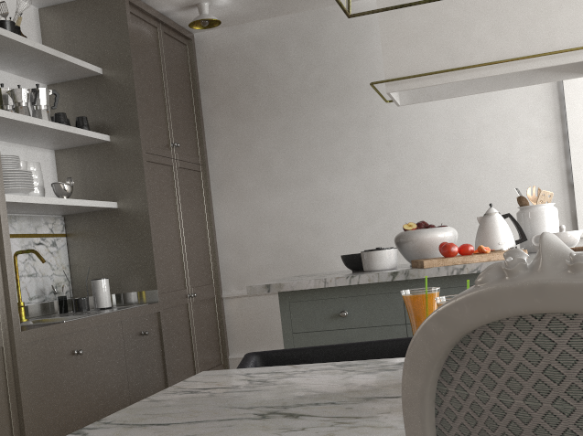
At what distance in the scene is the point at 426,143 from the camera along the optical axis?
5.10m

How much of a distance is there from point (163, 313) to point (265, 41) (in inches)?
78.3

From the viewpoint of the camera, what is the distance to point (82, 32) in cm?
454

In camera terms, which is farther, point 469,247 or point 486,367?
point 469,247

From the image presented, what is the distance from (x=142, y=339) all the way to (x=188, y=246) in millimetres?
974

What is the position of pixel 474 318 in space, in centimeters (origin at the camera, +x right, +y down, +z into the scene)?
(11, 6, 51)

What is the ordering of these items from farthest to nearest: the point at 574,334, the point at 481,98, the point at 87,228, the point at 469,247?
1. the point at 481,98
2. the point at 87,228
3. the point at 469,247
4. the point at 574,334

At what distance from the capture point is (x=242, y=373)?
179cm

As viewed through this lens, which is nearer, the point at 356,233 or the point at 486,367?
the point at 486,367

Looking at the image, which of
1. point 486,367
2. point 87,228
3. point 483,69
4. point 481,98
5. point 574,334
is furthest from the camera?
point 481,98

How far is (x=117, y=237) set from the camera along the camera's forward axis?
447cm

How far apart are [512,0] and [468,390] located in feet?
10.4

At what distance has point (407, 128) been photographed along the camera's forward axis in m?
5.14

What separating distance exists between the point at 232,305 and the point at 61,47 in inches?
77.4

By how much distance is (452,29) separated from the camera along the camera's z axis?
138 inches

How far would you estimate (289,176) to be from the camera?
5317 mm

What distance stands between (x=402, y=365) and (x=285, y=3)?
12.4 ft

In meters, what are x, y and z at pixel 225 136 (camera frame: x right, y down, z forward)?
(-0.44, -0.54, 5.43)

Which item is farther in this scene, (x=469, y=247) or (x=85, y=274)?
(x=85, y=274)

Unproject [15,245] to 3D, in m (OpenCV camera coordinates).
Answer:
(-1.40, 0.14, 4.05)

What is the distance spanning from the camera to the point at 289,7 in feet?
17.0

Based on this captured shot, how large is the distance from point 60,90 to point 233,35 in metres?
1.35

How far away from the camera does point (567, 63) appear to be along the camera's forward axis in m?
3.40
